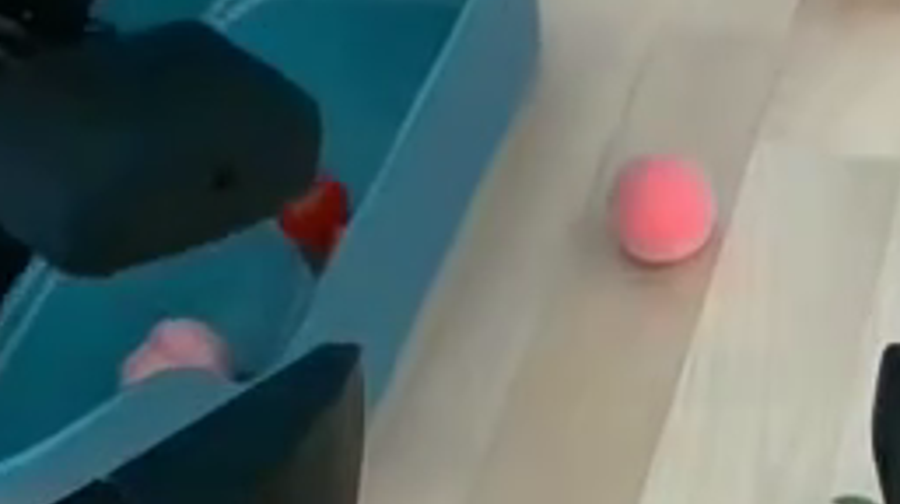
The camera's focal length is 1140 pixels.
the pink ball at (660,201) broader than 67 millimeters
Return JSON. -> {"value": false}
Estimate depth: the pink ball at (660,201). Give it in millimetres. A rough figure will do. Return JSON. -> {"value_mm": 340}
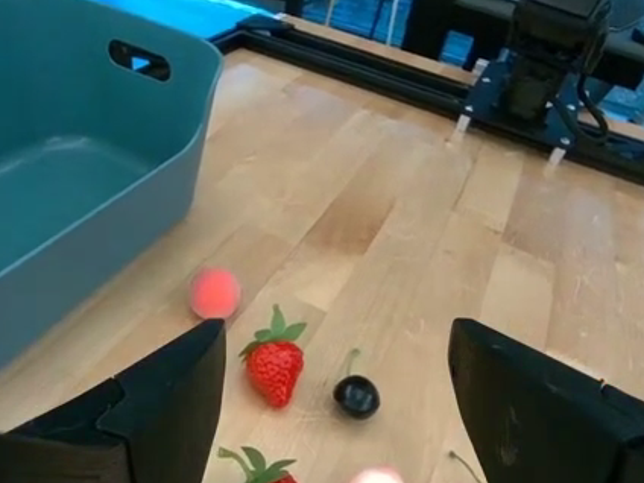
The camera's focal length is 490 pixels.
the dark cherry broader than 40 millimeters
Return JSON. -> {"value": false}
Estimate depth: the pink ball at (216,292). Give it in millimetres. A rough figure will do. Return JSON. -> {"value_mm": 304}
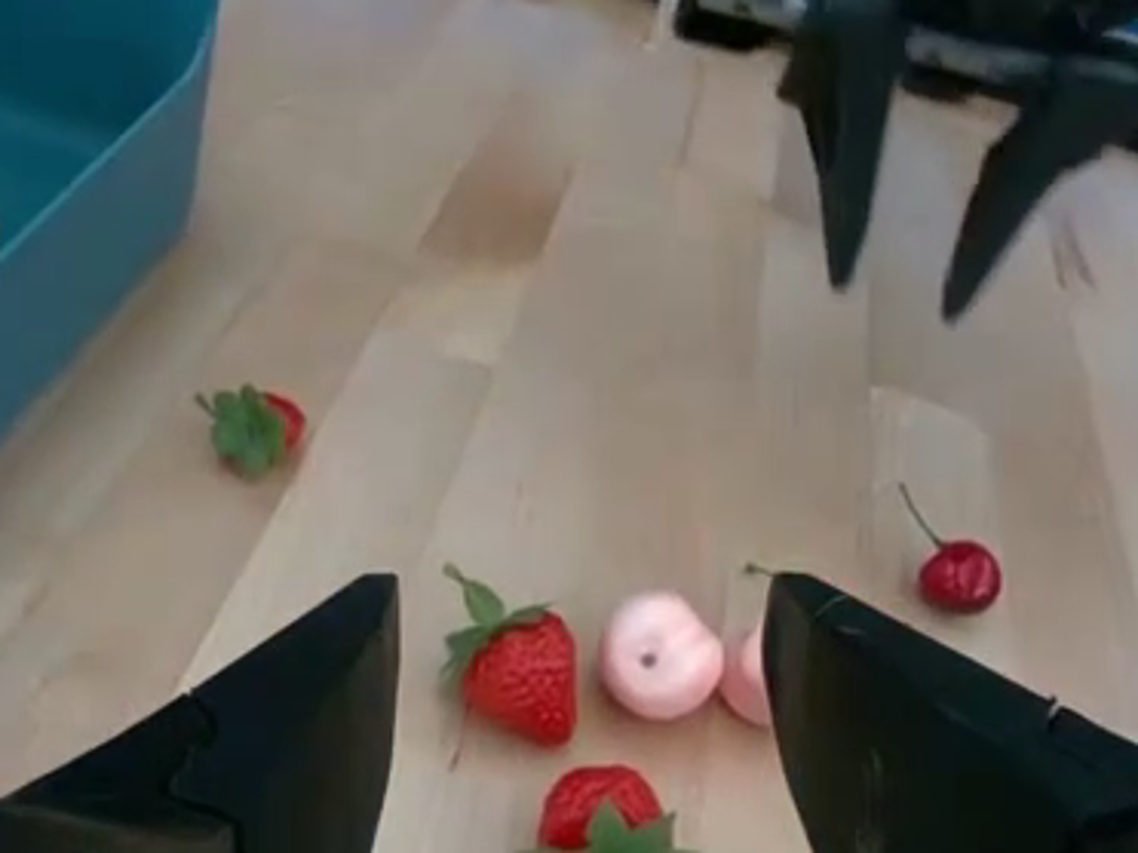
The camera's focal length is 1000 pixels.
the red strawberry at (256,415) broader than 50 millimeters
Return JSON. -> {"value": false}
Estimate depth: the red strawberry at (256,415). Give it in millimetres. A rough figure will do. Return JSON. -> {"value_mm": 305}
